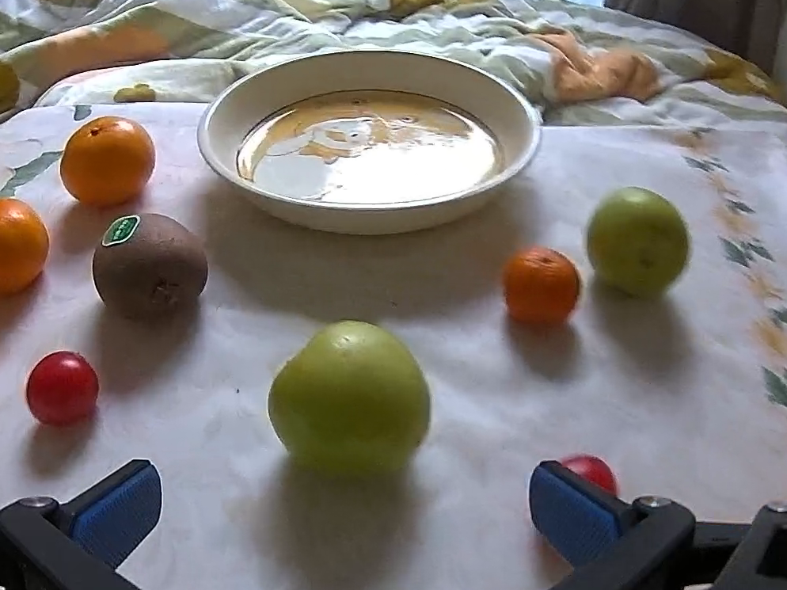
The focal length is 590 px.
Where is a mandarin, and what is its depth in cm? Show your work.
Position in the image: (538, 280)
Edges: (541, 247), (541, 324)
Apparent size = 324 − 247 = 77 px
True size ≈ 3.4 cm
Distance from the camera = focal length × true size / apparent size = 590 × 3.4 / 77 = 26.1 cm
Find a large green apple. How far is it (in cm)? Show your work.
Position in the image: (349, 405)
Edges: (268, 397), (429, 397)
Apparent size = 429 − 268 = 161 px
True size ≈ 5.5 cm
Distance from the camera = focal length × true size / apparent size = 590 × 5.5 / 161 = 20.2 cm
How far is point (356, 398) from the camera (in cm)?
18.7
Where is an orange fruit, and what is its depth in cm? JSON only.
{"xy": [1, 241], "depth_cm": 26.5}
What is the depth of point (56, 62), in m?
0.86
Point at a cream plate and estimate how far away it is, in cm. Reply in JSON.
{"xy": [344, 141], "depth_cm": 35.7}
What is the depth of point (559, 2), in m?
1.08
